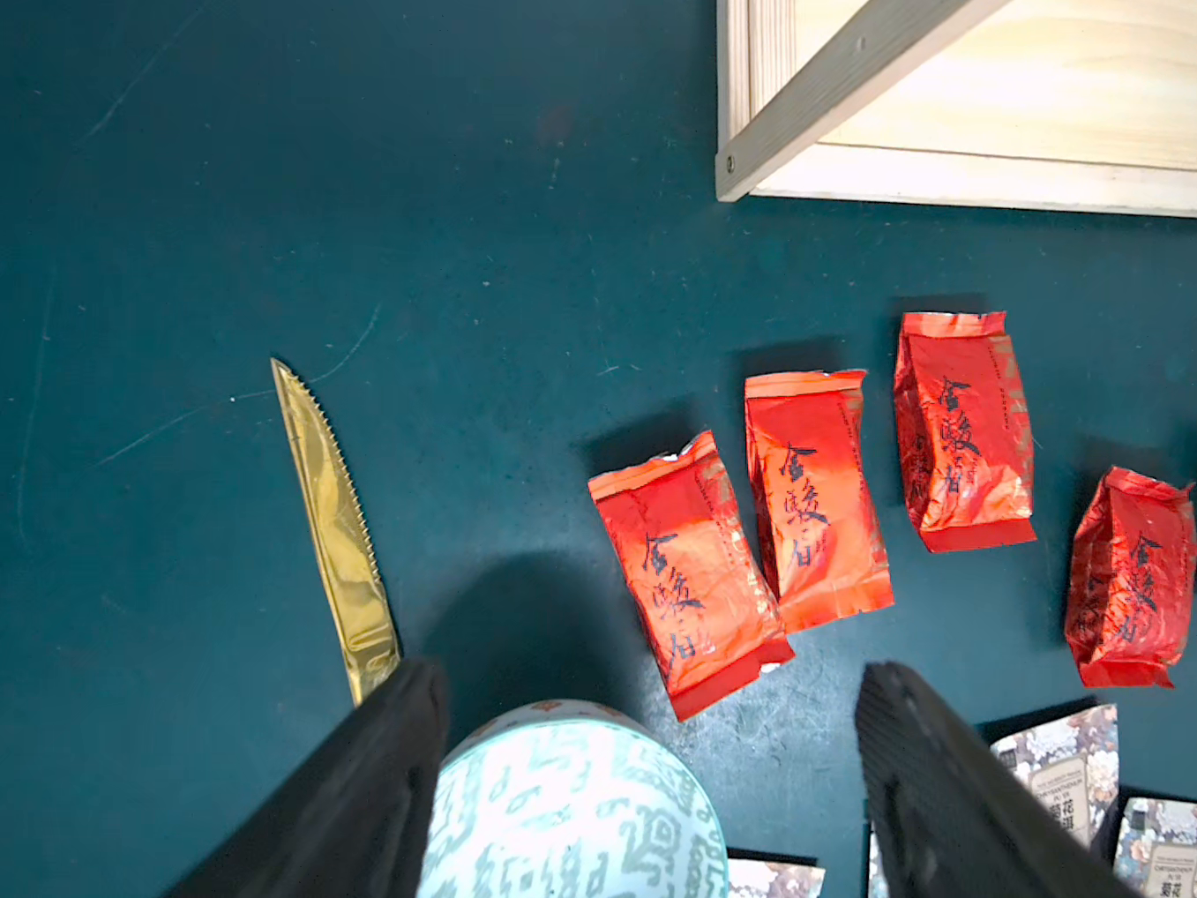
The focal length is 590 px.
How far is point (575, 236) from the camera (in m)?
0.25
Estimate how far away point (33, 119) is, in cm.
20.8
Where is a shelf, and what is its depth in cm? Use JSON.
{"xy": [1009, 33], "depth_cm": 27.3}
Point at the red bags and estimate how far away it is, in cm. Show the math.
Location: (687, 575)
Edges: (636, 598), (751, 554)
Apparent size = sqrt((751 - 636)^2 + (598 - 554)^2) = 123 px
Physical size ≈ 4.8 cm
Depth = focal length * physical size / apparent size = 590 * 4.8 / 123 = 23.0 cm
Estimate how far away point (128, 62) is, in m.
0.21
